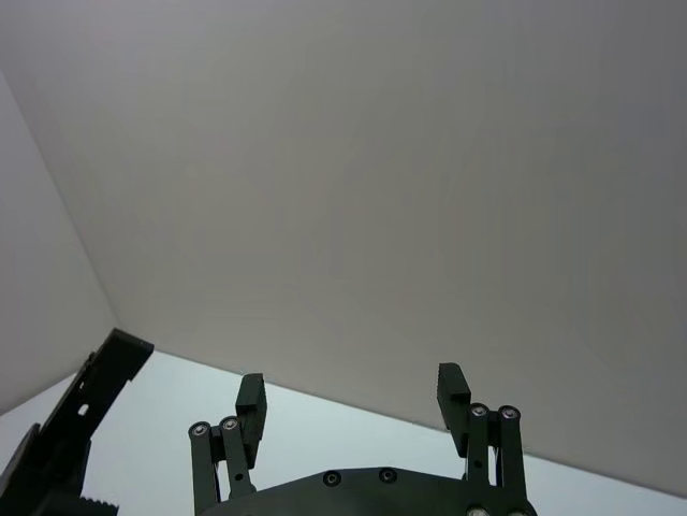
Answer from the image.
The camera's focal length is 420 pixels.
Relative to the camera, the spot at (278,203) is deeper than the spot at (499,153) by 147mm.
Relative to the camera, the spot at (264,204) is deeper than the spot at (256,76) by 71mm.
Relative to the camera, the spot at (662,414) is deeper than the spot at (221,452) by 190mm.
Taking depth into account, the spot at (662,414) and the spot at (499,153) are 241mm apart.
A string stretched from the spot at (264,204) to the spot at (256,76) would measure 132mm.
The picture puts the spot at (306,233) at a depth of 451mm.
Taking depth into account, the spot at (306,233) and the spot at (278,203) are 44mm apart.
